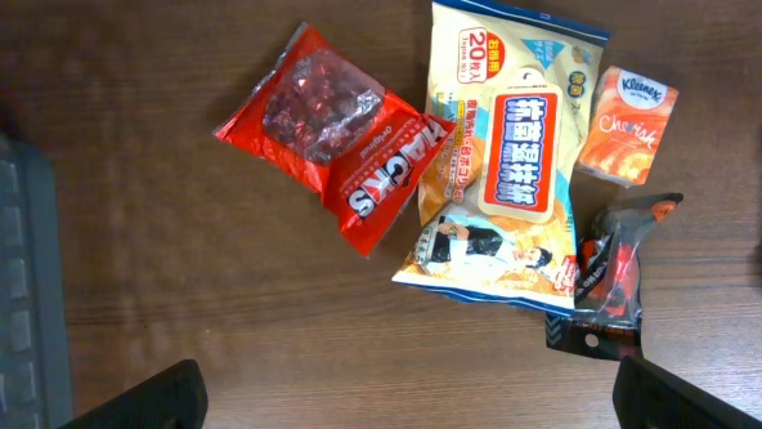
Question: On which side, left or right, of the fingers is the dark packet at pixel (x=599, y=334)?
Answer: right

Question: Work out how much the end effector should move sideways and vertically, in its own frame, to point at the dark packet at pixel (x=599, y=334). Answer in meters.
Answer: right: 0.143, down: 0.137

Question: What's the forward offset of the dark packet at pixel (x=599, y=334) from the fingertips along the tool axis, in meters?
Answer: 0.181

